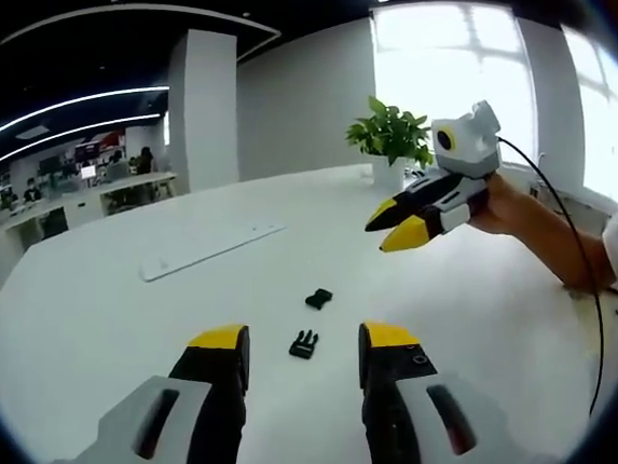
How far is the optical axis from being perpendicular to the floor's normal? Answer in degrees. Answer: about 22 deg
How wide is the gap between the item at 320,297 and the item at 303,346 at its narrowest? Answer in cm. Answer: about 4.1 centimeters
